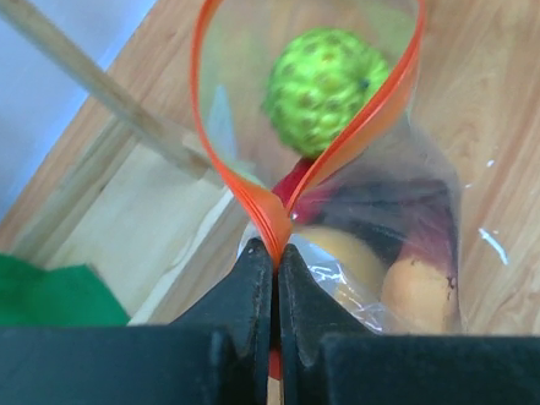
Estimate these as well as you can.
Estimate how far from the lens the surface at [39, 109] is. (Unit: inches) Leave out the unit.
26.9
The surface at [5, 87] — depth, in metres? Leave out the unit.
0.641
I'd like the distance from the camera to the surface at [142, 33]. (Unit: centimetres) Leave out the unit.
72.1
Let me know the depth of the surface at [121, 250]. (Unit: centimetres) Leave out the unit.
52.9
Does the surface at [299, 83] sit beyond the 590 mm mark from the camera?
no
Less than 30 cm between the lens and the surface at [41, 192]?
no
